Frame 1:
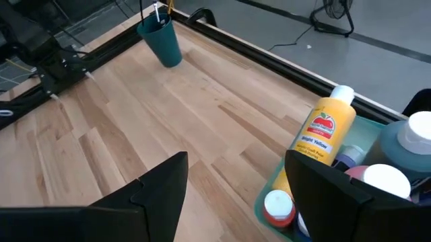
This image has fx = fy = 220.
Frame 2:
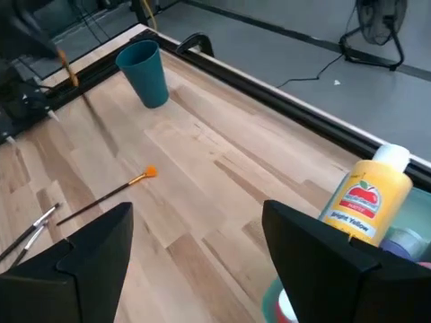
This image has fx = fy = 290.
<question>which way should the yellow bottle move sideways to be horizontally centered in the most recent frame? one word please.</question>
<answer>Left.</answer>
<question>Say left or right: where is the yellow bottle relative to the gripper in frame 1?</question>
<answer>Right.</answer>
